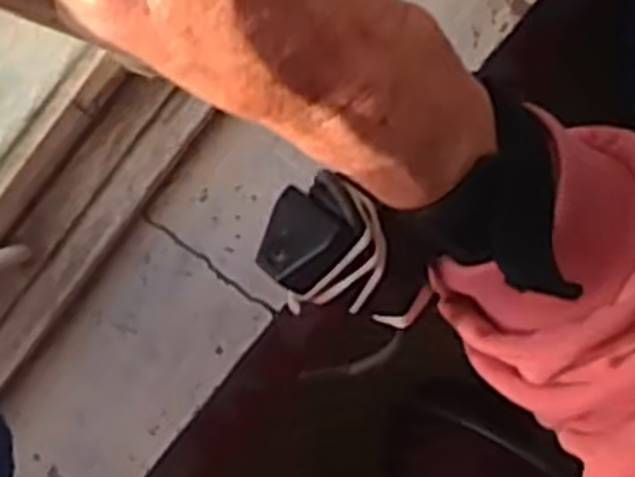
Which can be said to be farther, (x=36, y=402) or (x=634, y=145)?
(x=36, y=402)

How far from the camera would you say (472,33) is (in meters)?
0.671

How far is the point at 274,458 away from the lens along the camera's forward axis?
3.293 feet

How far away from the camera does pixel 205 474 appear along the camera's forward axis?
996 mm

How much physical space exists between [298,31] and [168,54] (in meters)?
0.036

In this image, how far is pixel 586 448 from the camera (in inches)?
14.66

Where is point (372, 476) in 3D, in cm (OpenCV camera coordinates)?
(5.7, 24.8, 99.8)

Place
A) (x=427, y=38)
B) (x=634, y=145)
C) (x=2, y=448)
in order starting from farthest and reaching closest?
(x=2, y=448), (x=634, y=145), (x=427, y=38)

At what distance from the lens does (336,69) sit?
27.3 cm

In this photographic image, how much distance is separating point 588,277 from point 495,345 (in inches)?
1.85

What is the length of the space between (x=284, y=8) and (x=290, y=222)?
0.289 feet

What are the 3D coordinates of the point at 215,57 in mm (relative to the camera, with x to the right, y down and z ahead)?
(-27, -48, 264)

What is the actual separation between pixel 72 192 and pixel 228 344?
153 millimetres

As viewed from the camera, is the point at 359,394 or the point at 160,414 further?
the point at 359,394

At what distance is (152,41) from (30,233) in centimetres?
42.7

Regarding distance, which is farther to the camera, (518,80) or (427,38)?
(518,80)

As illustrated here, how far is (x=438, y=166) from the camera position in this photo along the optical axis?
29.4 centimetres

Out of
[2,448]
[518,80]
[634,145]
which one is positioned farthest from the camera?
[518,80]

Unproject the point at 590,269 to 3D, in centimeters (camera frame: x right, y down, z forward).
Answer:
(9.0, 1.0, 32.2)

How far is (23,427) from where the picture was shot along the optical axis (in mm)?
694

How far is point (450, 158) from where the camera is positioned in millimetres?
295

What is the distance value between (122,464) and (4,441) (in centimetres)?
31.4

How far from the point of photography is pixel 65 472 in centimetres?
70.3
